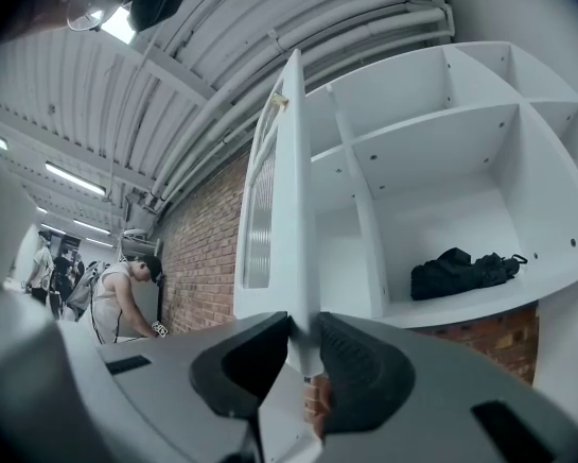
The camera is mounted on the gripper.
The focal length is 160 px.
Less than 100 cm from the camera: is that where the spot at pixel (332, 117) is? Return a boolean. True
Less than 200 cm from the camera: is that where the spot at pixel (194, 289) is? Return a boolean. True
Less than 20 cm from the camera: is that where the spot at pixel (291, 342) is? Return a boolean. True
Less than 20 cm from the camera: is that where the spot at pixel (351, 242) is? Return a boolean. False
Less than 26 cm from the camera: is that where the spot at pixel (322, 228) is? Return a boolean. False
